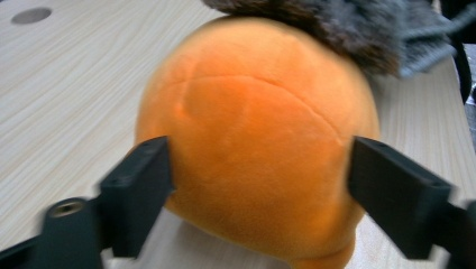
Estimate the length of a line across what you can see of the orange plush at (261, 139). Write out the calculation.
Real span ≈ 8.4 cm
Edge pixels: (222, 236), (305, 34)
Span in the image = √((305 - 222)² + (236 - 34)²) = 218 px
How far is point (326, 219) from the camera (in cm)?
8.9
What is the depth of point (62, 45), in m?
0.287
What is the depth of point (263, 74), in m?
0.084
